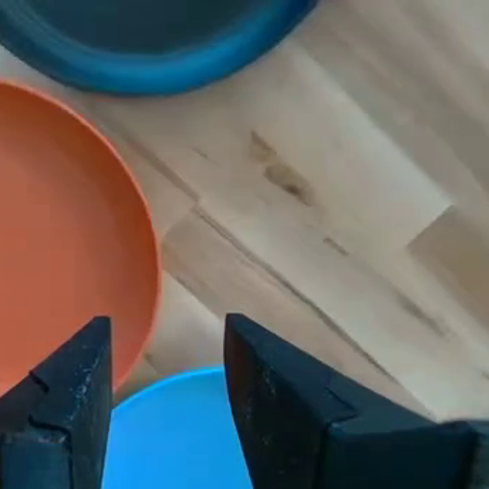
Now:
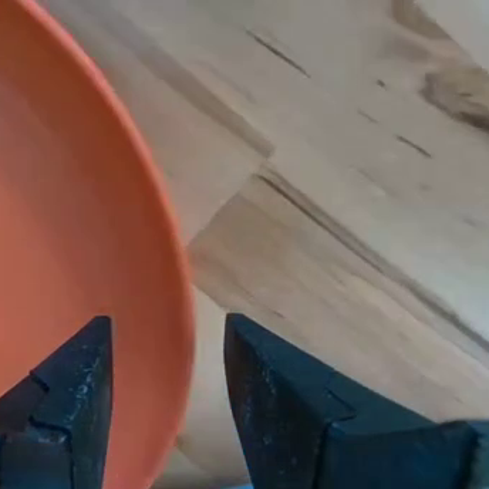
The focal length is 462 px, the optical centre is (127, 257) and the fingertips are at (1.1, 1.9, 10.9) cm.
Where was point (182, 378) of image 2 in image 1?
[150, 319]
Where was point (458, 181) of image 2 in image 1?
[284, 217]
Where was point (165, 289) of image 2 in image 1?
[147, 264]
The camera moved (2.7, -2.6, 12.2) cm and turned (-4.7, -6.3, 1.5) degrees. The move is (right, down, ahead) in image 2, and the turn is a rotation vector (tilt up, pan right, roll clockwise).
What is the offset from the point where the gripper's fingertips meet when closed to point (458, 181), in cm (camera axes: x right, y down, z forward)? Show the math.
In image 1: (284, 217)
Lens distortion: small
Without the rotation = (284, 217) rotated by (4.7, 6.3, -1.5) degrees = (344, 171)
Disparity in x = 344 - 458 = -114 px
Pixels from centre = 344 - 127 = 217 px
Depth = (focal length × move right - pixels from centre × move ahead) / disparity = (462 × 2.7 - 217 × 12.2) / (-114) = (1247.4 - 2647.4) / (-114) = -1400 / (-114) = 12.3 cm
Right of the camera = (x - centre x) × depth / focal length = (458 - 127) × 12.3 / 462 = 8.8 cm
Down from the camera = (y - centre y) × depth / focal length = (181 - 257) × 12.3 / 462 = -2.0 cm
From the fingertips = (right, down, depth) - fingertips = (8.8, -2.0, 12.3) - (1.1, 1.9, 10.9) = (7.7, -3.9, 1.4) cm
Is that point where the fingertips would close? no
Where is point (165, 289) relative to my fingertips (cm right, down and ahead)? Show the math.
In image 1: (147, 264)
Lens distortion: small
Without the rotation = (147, 264) rotated by (4.7, 6.3, -1.5) degrees = (198, 225)
Disparity in y = 225 - 289 = -64 px
Pixels from centre = 225 - 257 = -32 px
Depth = (focal length × move down - pixels from centre × move ahead) / disparity = (462 × (-2.6) - (-32) × 12.2) / (-64) = (-1201.2 - (-390.4)) / (-64) = -810.8 / (-64) = 12.7 cm
Right of the camera = (x - centre x) × depth / focal length = (165 - 127) × 12.7 / 462 = 1.0 cm
Down from the camera = (y - centre y) × depth / focal length = (289 - 257) × 12.7 / 462 = 0.9 cm
From the fingertips = (right, down, depth) - fingertips = (1.0, 0.9, 12.7) - (1.1, 1.9, 10.9) = (-0.1, -1.0, 1.8) cm
Is that point where the fingertips would close? no
